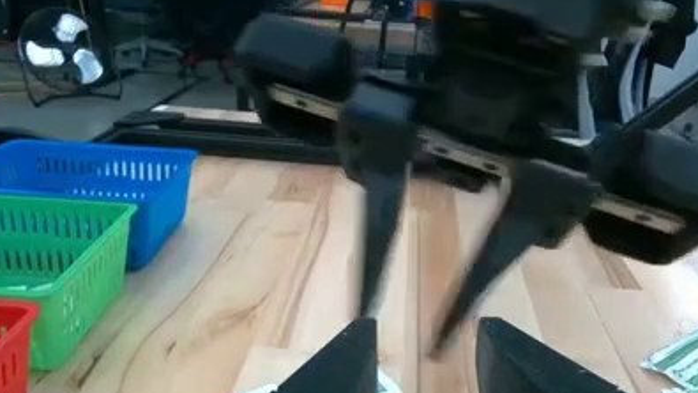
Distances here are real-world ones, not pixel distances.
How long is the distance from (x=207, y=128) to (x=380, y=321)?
404 mm

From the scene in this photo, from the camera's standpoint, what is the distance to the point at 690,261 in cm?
44.6

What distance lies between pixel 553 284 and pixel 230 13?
3.62m

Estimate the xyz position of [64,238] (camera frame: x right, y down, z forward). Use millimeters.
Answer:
(-184, 28, 379)

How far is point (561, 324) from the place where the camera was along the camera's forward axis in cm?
35.8

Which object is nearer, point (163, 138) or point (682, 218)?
point (682, 218)

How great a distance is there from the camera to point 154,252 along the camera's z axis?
1.366ft

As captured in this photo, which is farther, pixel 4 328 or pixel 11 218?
pixel 11 218

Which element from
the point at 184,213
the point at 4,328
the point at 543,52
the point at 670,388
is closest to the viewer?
the point at 543,52

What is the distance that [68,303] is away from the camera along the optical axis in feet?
0.97

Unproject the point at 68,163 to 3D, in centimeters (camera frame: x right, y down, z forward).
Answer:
(-22.9, -2.6, 48.2)

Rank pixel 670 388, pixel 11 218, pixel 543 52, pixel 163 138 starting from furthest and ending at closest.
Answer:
pixel 163 138 > pixel 11 218 > pixel 670 388 > pixel 543 52

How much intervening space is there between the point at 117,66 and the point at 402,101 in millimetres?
4172

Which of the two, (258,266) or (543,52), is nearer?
(543,52)

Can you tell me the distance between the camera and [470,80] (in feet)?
0.69

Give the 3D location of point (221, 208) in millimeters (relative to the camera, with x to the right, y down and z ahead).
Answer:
(-111, 11, 509)

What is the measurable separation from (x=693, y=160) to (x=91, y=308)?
1.008 ft

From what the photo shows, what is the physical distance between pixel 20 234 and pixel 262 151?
288 millimetres

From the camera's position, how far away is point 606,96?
130.4 centimetres

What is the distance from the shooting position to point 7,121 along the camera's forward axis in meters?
3.44

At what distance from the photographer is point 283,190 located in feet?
1.80

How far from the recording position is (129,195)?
0.48 meters

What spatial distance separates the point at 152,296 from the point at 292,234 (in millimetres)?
127
